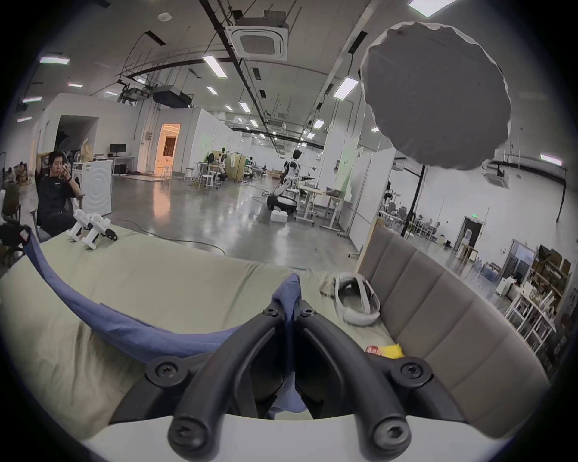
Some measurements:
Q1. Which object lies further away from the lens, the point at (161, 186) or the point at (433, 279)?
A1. The point at (161, 186).

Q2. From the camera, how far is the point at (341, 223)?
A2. 401.7 centimeters.

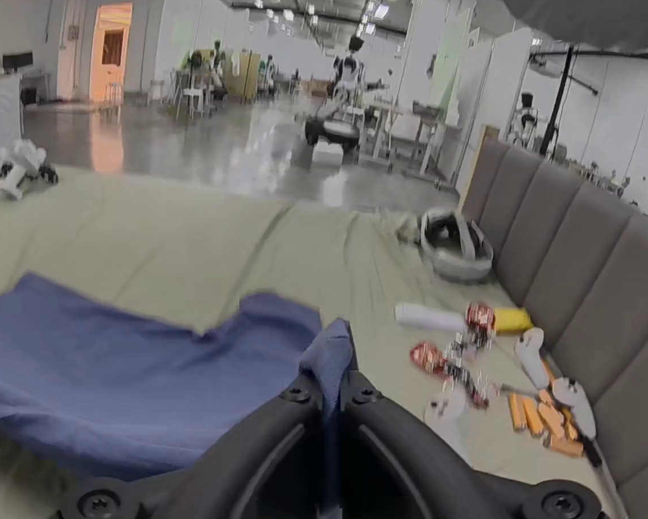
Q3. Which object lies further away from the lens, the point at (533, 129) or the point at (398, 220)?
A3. The point at (533, 129).

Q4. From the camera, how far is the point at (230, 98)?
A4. 612.1 centimeters.

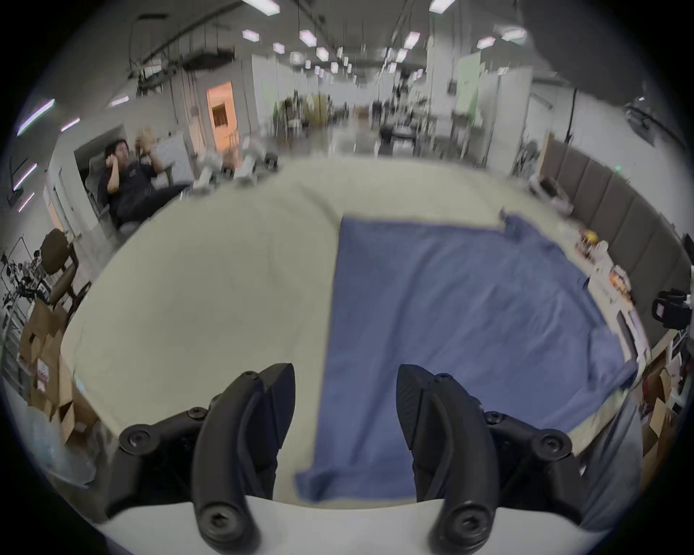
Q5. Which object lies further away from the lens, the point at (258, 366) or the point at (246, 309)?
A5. The point at (246, 309).

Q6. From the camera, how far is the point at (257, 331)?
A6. 27.1 centimeters.

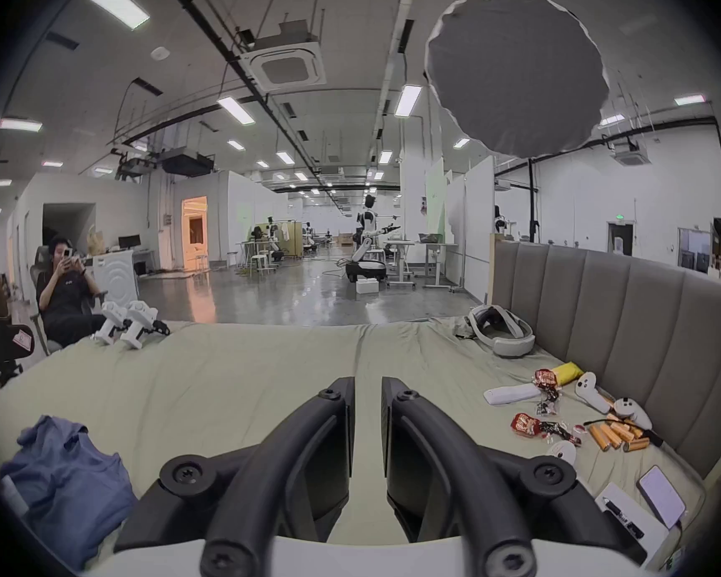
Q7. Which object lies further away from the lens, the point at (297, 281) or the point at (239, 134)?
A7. The point at (239, 134).

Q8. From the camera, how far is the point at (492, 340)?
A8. 66.7 centimeters.

